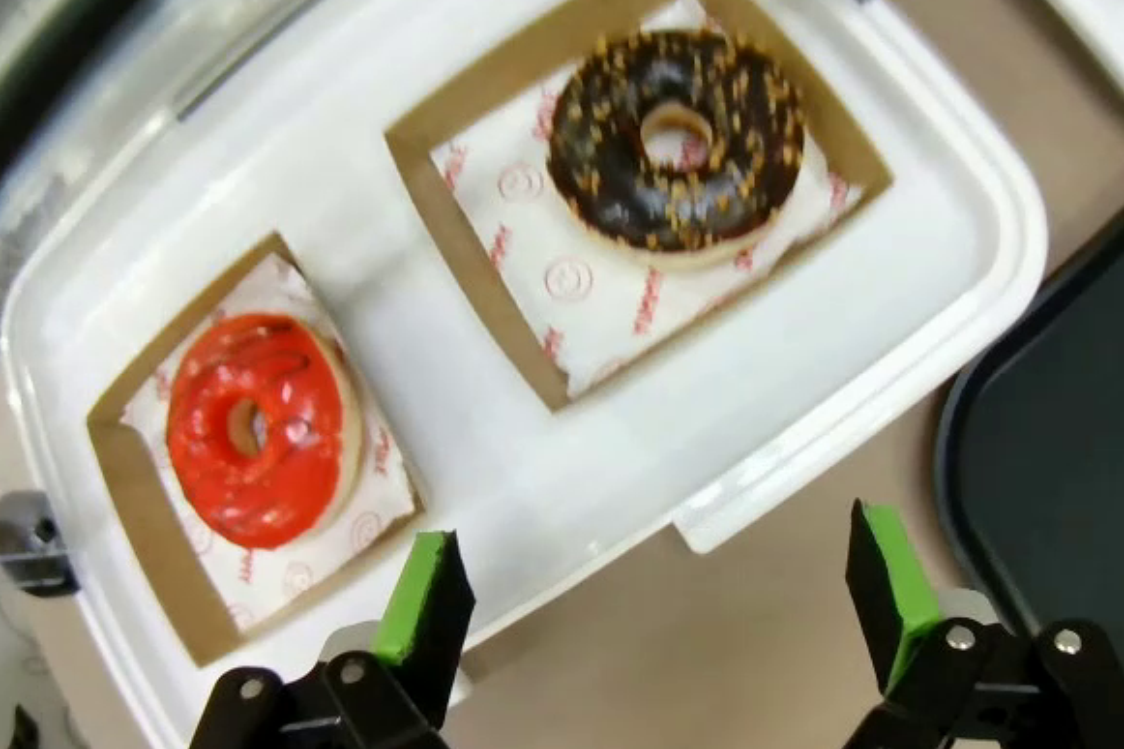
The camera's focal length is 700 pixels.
The nut donut at 707,84 measures 0.088 m across.
The vector from the nut donut at 707,84 to the red-glazed donut at 264,417 has a length of 0.206 m.
